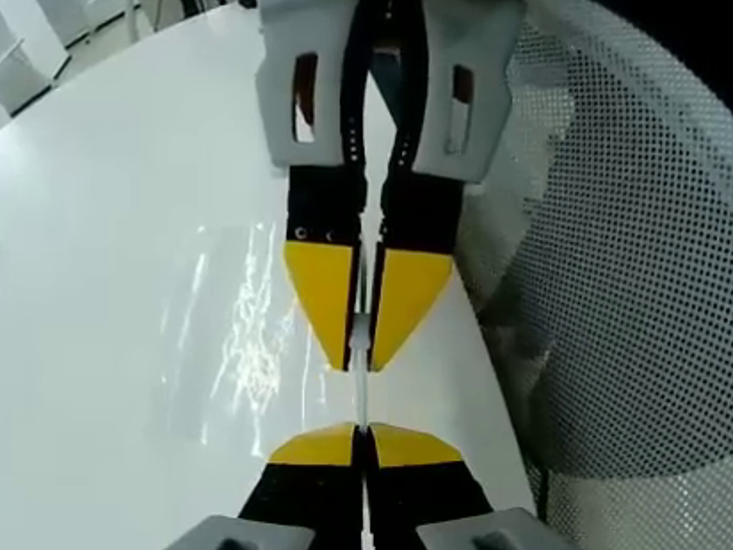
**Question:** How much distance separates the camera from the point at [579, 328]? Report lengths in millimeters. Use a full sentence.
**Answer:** The distance between the lens and the point at [579, 328] is 203 millimeters.

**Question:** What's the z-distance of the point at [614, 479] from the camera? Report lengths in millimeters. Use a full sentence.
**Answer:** Measured from the camera, the point at [614, 479] is 163 millimeters away.

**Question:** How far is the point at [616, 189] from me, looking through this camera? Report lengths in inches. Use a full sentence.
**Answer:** The range from the camera to the point at [616, 189] is 6.8 inches.

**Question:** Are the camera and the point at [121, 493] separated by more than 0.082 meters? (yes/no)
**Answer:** yes

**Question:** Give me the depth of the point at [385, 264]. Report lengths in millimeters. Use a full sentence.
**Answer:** Along the camera's viewing axis, the point at [385, 264] is 123 millimeters out.

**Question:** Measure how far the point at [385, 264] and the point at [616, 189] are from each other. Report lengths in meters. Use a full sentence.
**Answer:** The distance separating the point at [385, 264] and the point at [616, 189] is roughly 0.150 meters.

